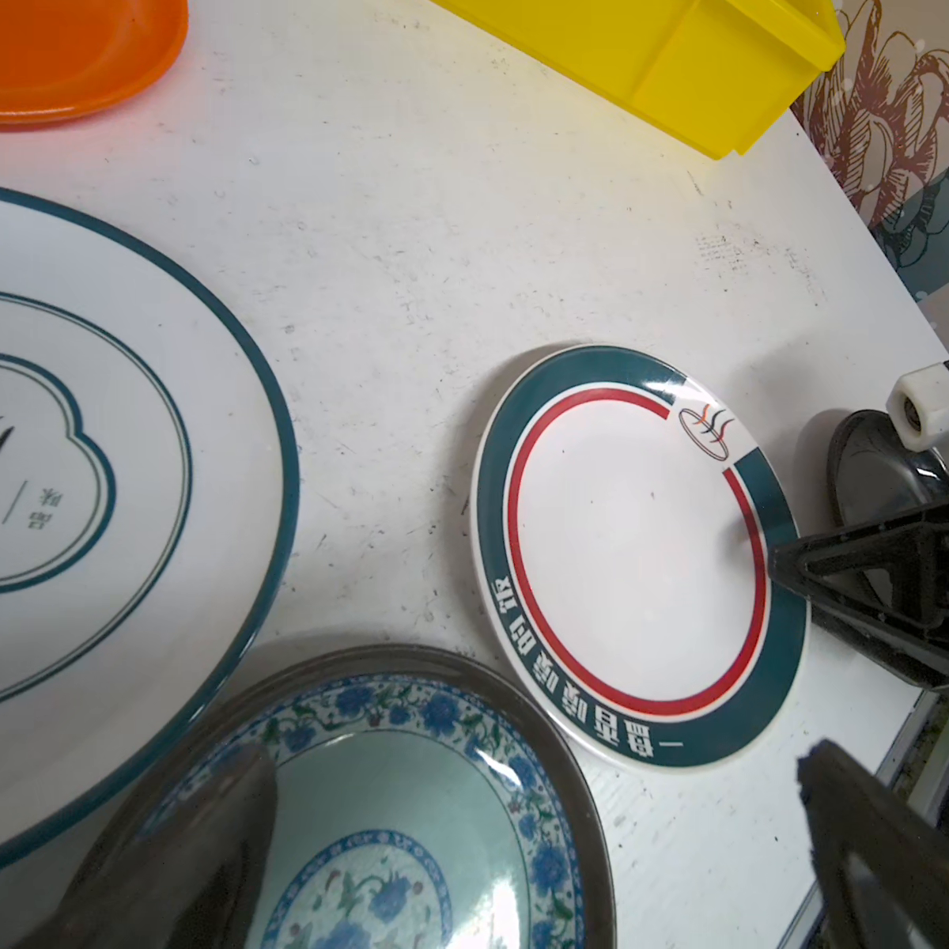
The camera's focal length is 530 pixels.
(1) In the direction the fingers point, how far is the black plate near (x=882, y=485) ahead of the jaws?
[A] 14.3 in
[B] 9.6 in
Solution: B
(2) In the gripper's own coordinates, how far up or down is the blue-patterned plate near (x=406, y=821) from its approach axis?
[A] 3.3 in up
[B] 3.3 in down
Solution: B
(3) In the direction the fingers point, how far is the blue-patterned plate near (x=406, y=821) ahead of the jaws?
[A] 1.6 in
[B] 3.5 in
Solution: A
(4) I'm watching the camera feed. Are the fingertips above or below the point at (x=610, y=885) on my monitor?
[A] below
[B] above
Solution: B
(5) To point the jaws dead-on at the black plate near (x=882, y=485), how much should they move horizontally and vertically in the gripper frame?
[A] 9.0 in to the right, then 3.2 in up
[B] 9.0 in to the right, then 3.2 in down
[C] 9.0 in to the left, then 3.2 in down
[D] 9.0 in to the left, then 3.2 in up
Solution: B
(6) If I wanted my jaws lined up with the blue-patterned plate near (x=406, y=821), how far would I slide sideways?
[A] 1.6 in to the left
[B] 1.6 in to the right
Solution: A
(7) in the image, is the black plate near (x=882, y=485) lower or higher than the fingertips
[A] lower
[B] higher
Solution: B
